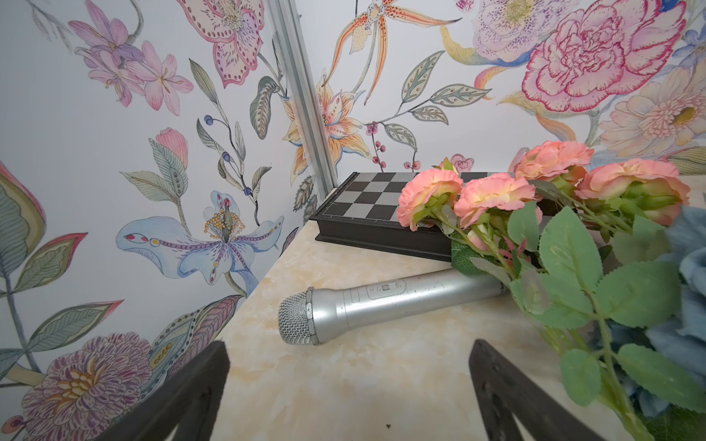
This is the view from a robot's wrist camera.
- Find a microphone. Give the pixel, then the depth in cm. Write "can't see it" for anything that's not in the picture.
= 381,302, 22.7 cm
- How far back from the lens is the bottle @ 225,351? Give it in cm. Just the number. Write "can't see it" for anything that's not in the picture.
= can't see it
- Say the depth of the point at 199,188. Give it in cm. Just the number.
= 32.5
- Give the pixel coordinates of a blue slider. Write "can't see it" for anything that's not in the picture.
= can't see it
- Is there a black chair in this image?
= no
